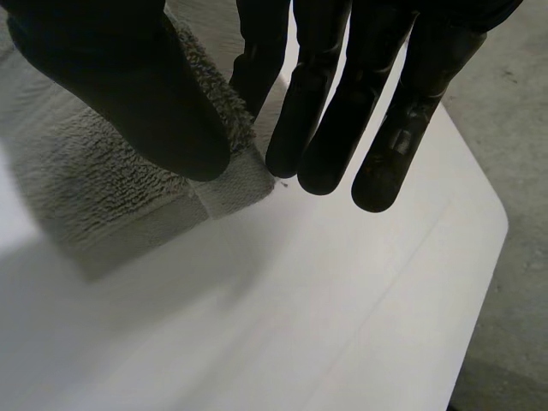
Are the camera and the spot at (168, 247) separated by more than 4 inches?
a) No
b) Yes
b

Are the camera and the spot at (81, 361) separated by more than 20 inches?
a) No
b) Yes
a

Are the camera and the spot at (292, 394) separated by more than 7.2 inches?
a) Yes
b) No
a

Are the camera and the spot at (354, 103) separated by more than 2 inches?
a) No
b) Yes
b

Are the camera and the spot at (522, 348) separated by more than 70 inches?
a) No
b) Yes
a

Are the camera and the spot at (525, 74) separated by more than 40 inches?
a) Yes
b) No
b

